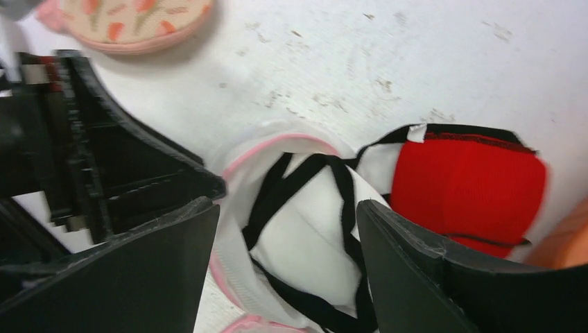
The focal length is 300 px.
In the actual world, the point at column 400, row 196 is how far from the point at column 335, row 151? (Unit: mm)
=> 81 millimeters
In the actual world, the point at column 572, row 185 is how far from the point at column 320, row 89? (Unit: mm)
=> 284 millimeters
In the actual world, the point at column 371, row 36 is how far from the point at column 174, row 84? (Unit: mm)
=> 242 millimeters
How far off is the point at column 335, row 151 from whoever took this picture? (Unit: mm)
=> 279 millimeters
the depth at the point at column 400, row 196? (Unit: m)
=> 0.295 meters
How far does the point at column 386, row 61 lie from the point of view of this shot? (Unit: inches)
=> 13.9 inches
